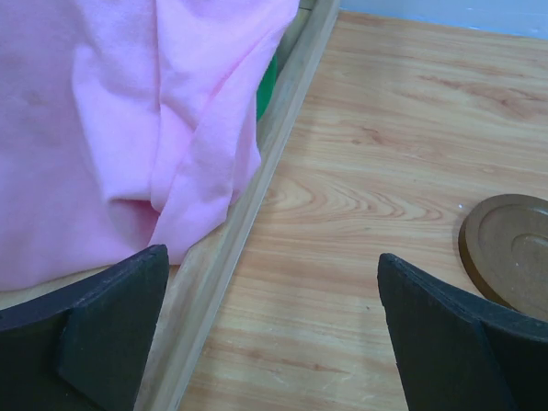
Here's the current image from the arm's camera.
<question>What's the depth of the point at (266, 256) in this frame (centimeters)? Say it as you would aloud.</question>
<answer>Twenty-five centimetres.</answer>
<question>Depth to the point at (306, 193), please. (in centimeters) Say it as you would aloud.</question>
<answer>Twenty-nine centimetres.</answer>
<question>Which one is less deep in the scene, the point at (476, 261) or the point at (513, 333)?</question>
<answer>The point at (513, 333).</answer>
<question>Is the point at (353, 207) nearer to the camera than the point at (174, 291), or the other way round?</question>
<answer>The point at (174, 291).</answer>
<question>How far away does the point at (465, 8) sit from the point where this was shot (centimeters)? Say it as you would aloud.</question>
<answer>Forty-five centimetres.</answer>
